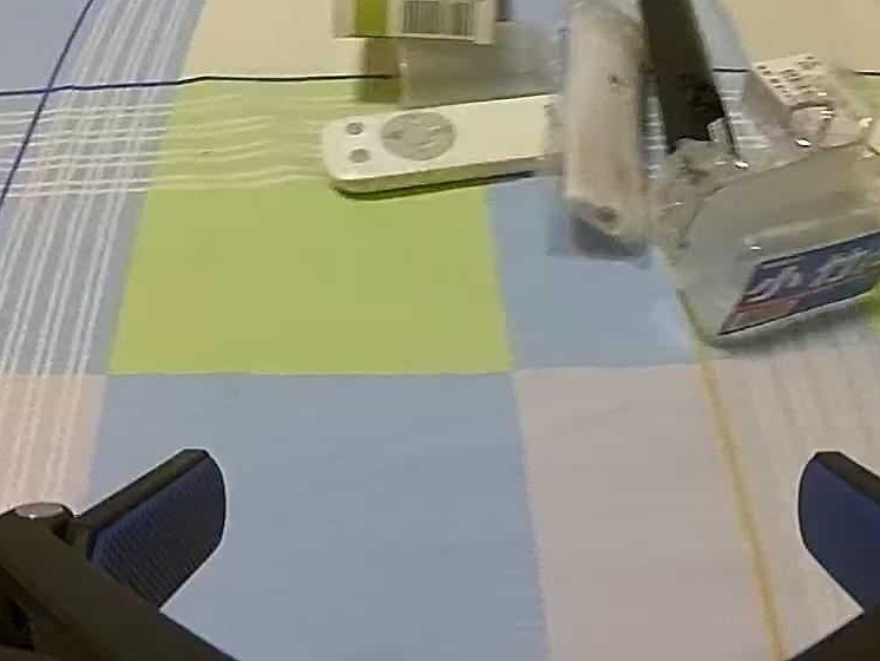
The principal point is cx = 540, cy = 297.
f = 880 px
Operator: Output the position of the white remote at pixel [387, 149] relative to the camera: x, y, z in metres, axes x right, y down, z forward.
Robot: -0.052, -0.039, 0.358
